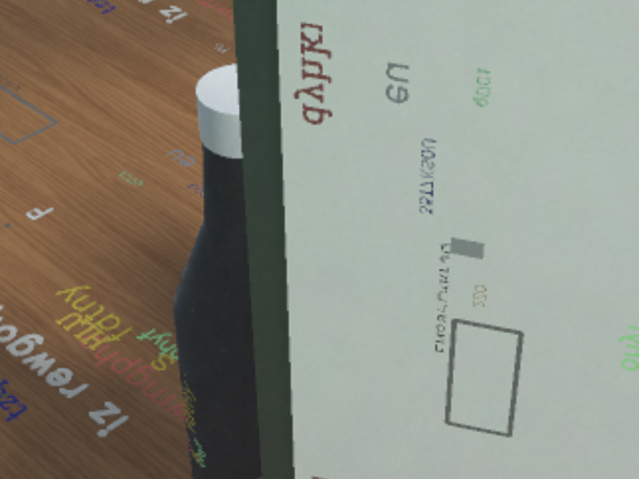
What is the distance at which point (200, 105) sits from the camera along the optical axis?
0.45 meters

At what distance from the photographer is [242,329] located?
48.7cm

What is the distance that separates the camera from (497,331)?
29.9cm

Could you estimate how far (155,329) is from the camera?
707 millimetres

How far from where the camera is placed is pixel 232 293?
484 millimetres
